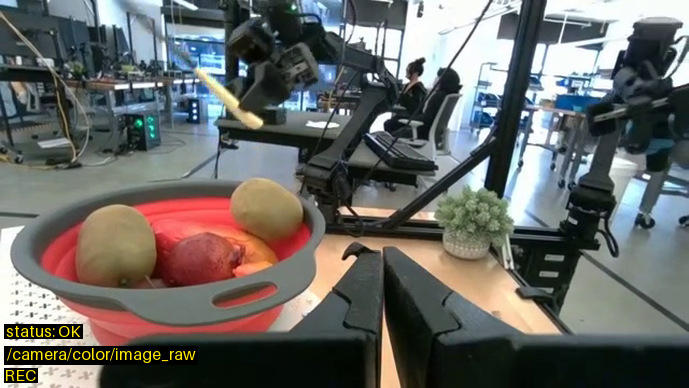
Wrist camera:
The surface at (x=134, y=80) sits 4.6 metres from the camera.
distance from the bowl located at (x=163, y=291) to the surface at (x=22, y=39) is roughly 4.5 metres
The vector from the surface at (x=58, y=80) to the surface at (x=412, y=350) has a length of 4.8 metres.
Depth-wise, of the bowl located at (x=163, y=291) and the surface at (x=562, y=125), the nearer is the bowl located at (x=163, y=291).
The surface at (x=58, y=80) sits 3.6 metres from the camera.
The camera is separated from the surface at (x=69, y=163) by 3.7 metres.
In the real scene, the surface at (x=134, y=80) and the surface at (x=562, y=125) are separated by 5.9 metres, point to point.
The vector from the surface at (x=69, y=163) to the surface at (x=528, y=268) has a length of 4.5 metres.
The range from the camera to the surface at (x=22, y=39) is 3.2 metres.
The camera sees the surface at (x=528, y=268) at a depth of 0.8 metres.
